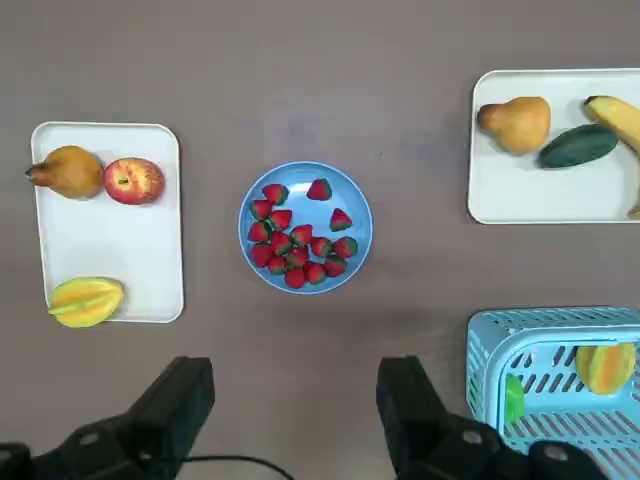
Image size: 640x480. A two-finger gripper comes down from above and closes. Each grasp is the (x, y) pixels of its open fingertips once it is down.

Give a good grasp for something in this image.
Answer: [[506, 154], [521, 92]]

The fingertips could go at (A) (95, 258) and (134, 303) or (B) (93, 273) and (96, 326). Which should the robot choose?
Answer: B

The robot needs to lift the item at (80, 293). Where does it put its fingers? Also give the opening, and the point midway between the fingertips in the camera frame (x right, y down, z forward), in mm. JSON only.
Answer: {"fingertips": [[87, 271], [92, 328]], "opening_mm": 90, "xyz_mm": [-352, 85, 580]}

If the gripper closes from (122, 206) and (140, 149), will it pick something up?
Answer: Yes

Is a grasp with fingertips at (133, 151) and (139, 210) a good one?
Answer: Yes

